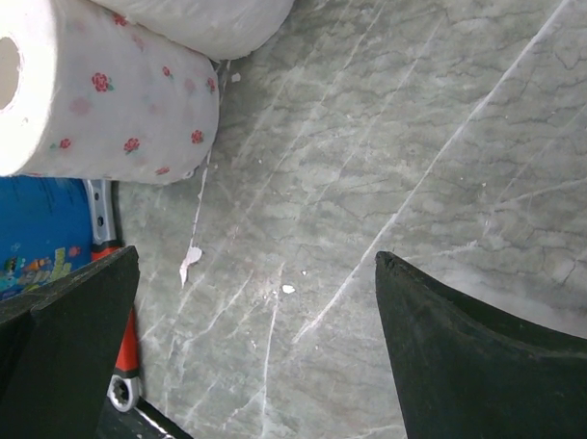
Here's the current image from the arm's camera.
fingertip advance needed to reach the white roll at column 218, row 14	14 cm
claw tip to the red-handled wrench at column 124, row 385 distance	26 cm
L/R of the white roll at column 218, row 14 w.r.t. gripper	left
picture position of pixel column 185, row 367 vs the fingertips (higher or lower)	lower
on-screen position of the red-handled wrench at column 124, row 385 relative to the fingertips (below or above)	below
